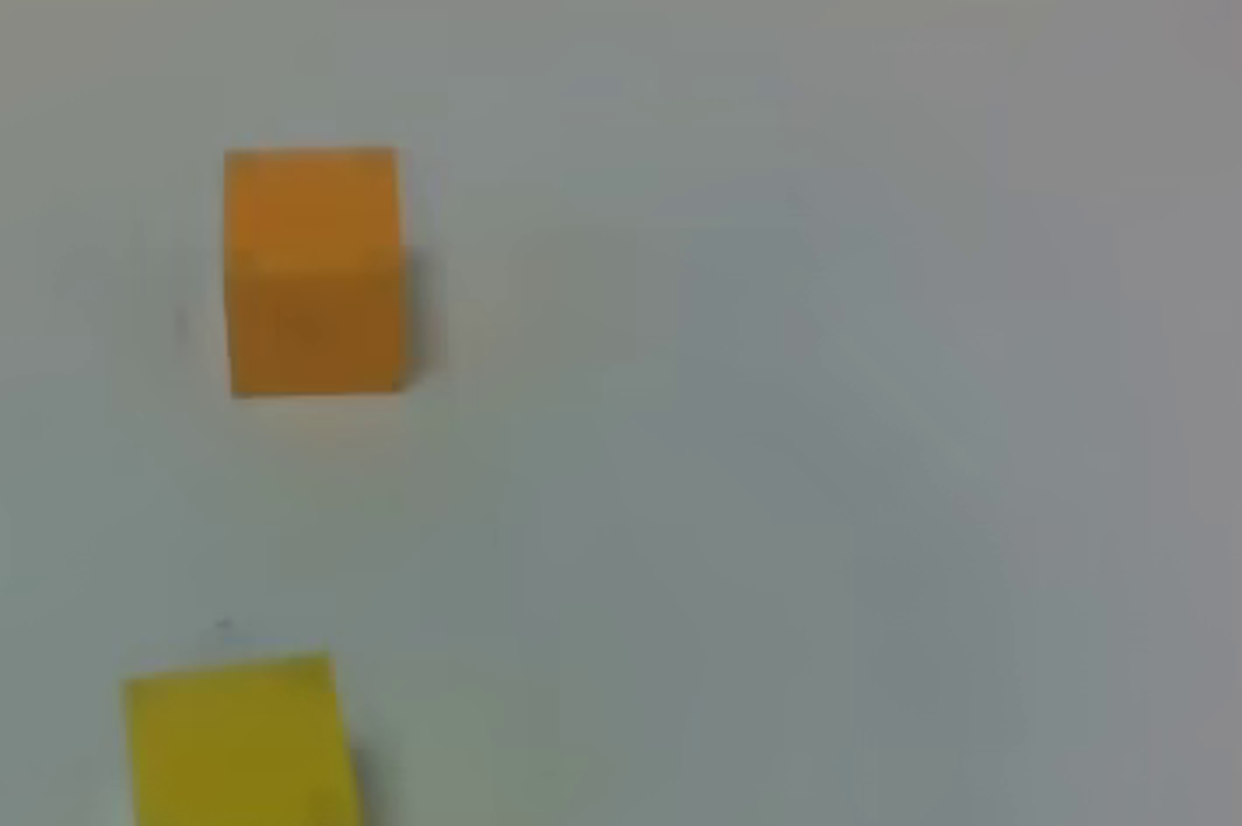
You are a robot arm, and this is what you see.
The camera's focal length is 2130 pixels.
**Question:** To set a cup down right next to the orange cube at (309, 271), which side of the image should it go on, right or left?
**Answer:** left

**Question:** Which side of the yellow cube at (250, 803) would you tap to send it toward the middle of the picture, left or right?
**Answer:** left

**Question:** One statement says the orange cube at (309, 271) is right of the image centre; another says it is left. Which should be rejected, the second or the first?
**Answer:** the first

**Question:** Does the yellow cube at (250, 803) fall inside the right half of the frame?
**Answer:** no

